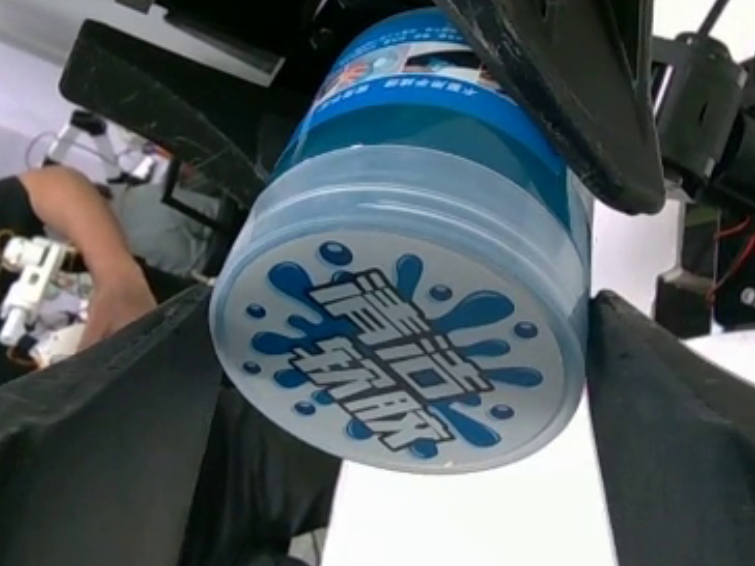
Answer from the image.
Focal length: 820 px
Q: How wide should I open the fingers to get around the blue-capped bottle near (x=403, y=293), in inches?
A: ~2.2 inches
